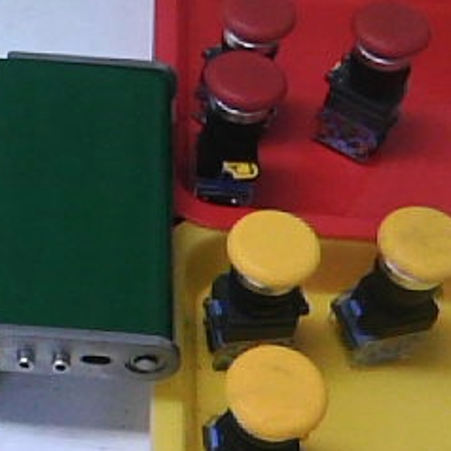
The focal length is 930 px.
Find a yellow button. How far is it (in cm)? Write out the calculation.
Position in the image: (273, 383)
Endpoints: (226, 393), (326, 393)
Size in pixels = 326 - 226 = 100 px
True size ~ 3.6 cm
Depth = focal length * true size / size in pixels = 930 * 3.6 / 100 = 33.5 cm
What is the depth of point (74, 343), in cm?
35.7
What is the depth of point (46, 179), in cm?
39.7
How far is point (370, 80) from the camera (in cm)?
46.6
